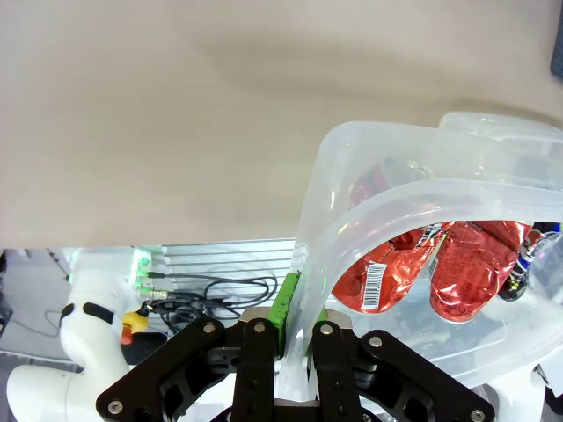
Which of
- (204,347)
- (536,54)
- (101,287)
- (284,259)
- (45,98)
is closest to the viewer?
(204,347)

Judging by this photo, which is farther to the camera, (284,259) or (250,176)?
(284,259)

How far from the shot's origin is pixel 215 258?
0.669 meters

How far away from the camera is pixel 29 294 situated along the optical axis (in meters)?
1.730

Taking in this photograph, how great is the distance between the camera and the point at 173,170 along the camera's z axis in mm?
362

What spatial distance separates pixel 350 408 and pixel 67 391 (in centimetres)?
47.2

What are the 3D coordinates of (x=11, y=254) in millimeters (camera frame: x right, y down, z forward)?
(-1682, 242, 1468)

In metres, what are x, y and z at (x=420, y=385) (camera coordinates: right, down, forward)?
(0.043, 0.052, 0.082)

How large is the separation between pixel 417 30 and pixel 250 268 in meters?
0.573

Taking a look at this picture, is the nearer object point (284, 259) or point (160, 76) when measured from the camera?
point (160, 76)

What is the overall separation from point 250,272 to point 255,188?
14.20 inches

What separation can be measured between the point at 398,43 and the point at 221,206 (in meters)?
0.291

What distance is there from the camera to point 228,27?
0.267m

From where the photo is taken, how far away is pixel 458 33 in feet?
0.942

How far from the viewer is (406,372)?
0.088 m

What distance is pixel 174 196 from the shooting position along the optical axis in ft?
1.268

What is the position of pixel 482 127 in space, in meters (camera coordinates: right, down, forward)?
(0.279, -0.122, 0.371)

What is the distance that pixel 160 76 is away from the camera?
287mm

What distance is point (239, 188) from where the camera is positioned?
39.3cm

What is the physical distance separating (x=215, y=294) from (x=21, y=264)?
170.1 cm

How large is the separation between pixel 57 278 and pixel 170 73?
197.7 centimetres

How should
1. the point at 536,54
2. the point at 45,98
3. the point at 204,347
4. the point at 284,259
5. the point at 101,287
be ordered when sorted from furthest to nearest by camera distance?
the point at 284,259 → the point at 101,287 → the point at 536,54 → the point at 45,98 → the point at 204,347

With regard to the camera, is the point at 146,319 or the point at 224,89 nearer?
the point at 224,89
